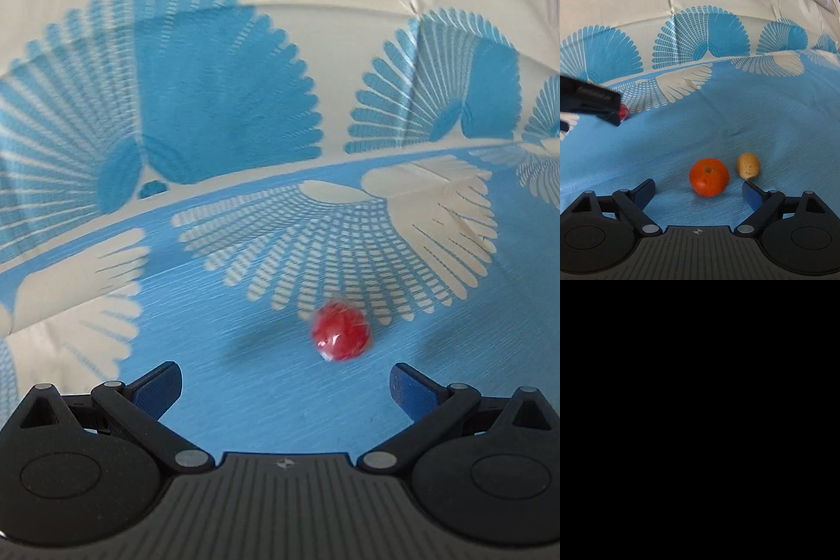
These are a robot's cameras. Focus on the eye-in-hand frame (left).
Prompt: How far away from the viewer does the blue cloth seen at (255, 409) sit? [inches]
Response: 6.1 in.

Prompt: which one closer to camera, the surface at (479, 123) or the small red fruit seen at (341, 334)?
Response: The small red fruit seen at (341, 334).

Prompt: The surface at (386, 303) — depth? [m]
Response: 0.186 m.

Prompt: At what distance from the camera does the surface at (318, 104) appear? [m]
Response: 0.217 m.

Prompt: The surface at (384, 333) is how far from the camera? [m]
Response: 0.176 m.

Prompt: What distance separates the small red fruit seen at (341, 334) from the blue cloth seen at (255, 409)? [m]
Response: 0.059 m.

